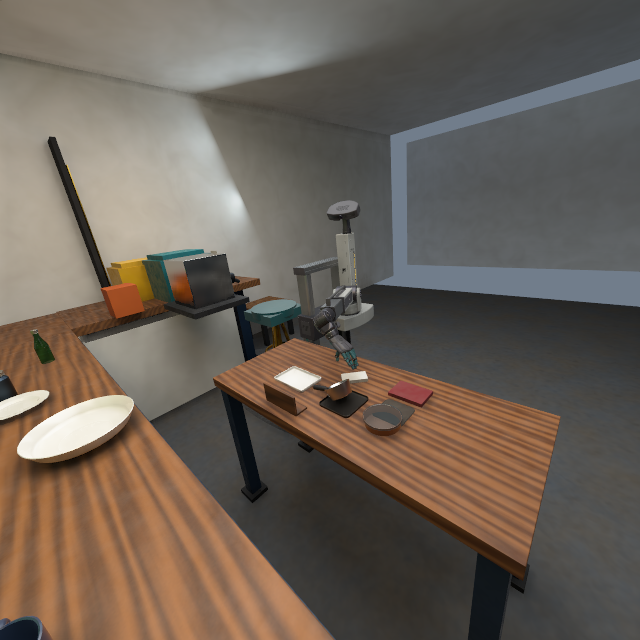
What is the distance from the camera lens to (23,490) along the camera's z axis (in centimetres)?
71.9

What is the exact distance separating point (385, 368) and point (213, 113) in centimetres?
378.3

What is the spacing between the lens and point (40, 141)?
249.3 centimetres

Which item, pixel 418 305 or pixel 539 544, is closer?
pixel 539 544

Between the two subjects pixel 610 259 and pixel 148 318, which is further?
pixel 610 259

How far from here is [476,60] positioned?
328.3cm

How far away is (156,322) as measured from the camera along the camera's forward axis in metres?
2.466

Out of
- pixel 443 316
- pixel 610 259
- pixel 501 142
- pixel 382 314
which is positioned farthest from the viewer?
pixel 501 142

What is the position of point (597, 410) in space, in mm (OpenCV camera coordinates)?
(2073, 676, 2157)

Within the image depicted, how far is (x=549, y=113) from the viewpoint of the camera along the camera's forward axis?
545.5 cm

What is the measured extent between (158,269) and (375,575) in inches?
98.98

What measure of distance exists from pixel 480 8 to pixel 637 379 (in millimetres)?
3369

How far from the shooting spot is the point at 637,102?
186.27 inches

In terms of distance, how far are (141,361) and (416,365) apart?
2.597 m

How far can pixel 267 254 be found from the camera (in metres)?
4.379

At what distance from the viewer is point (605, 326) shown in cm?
341.4

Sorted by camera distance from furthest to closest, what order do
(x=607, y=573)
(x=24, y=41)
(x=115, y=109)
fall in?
1. (x=115, y=109)
2. (x=24, y=41)
3. (x=607, y=573)

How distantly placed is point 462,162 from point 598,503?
23.373 feet

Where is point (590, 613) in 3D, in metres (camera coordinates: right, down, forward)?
(1.066, 1.156, 1.138)

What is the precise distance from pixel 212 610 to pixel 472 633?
2.716 feet

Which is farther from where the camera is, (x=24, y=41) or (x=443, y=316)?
(x=443, y=316)

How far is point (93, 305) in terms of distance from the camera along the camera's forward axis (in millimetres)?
2750

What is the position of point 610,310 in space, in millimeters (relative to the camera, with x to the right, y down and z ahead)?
(3851, -126, 3829)
